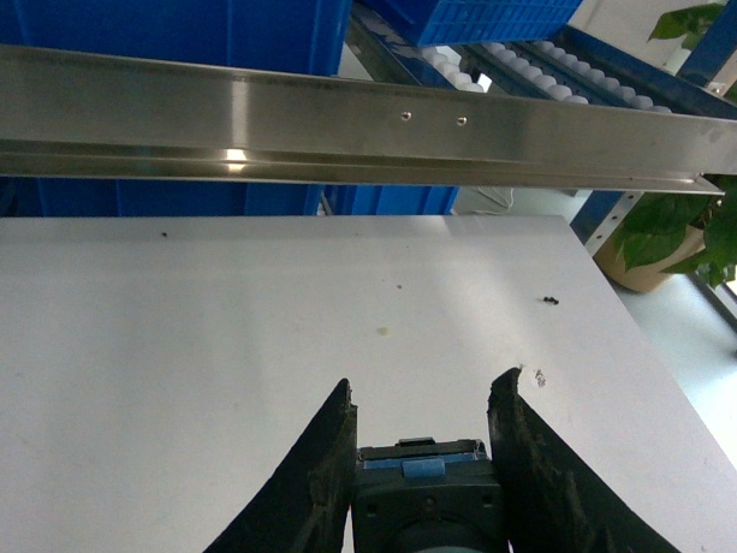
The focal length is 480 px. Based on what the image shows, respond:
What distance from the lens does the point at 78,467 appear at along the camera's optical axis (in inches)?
13.04

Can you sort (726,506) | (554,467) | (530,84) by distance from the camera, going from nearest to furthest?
(554,467), (726,506), (530,84)

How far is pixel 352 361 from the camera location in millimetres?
437

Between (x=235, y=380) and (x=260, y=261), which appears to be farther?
(x=260, y=261)

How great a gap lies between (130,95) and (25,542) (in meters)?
0.304

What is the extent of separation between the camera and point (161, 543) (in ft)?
1.011

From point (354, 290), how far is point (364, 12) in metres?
0.411

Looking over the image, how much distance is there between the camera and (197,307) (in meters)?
0.437

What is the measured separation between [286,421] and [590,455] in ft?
0.917

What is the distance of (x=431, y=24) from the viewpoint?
0.653 metres

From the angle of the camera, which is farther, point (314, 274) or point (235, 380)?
point (314, 274)

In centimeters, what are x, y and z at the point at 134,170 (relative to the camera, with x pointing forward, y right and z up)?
(39.9, -19.2, 8.7)

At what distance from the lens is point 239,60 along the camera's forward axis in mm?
386

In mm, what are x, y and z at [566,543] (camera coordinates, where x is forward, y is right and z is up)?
(64, 27, -37)

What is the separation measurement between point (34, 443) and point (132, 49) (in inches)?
11.46

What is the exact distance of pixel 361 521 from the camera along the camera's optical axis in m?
0.080

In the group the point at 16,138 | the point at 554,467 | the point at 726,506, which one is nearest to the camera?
the point at 554,467

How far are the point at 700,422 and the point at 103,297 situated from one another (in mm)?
597

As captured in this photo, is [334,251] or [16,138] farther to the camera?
[334,251]

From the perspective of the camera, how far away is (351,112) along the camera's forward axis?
0.419 meters

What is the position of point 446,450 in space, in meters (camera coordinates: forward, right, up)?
(0.088, 0.014, -0.032)

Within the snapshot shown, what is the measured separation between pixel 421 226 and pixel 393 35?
23.2cm

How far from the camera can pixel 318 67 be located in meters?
0.406
